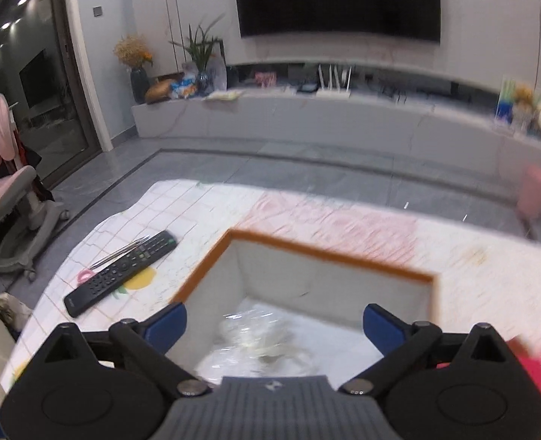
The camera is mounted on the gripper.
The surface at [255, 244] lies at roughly 0.284 m from the camera.
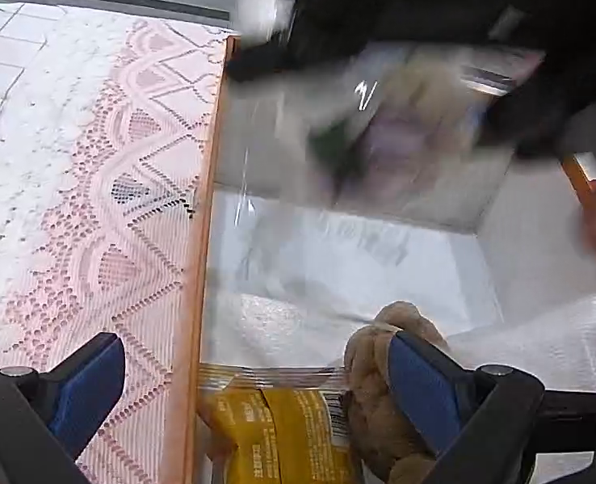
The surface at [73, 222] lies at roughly 0.336 m from the camera.
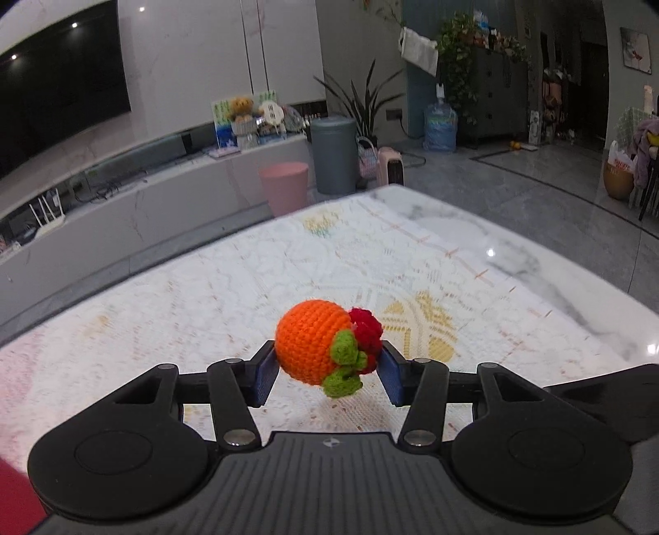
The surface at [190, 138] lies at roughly 1.431 m from the camera.
